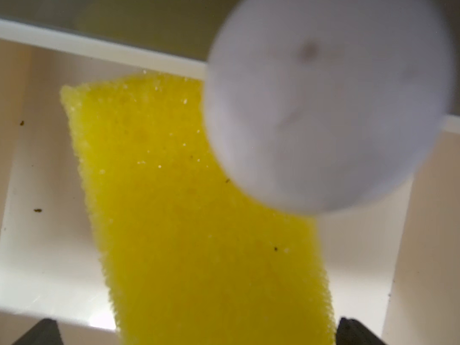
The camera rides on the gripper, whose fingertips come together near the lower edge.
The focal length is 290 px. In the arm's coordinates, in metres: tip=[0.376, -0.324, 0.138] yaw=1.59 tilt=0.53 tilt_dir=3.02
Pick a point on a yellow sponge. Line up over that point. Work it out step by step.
Yellow sponge: pixel (215, 269)
Spot straight below the gripper: (201, 334)
Offset right in the image ≈ 0.003 m
Offset up in the image ≈ 0.021 m
Image right, in the arm's axes = (cos(yaw), sin(yaw)) = (cos(1.59), sin(1.59)) = (-0.019, 1.000)
Image up, in the arm's axes = (-sin(yaw), cos(yaw)) = (-1.000, -0.019)
Move = offset right × image right + offset up × image up = 0.003 × (-0.019, 1.000) + 0.021 × (-1.000, -0.019) = (-0.021, 0.003) m
Target = tip + move = (0.376, -0.324) + (-0.021, 0.003) = (0.355, -0.321) m
Distance to move = √((-0.021)² + 0.003²) = 0.021 m
Lined up before moving (within 0.02 m)? 0.021 ≥ 0.02, so no
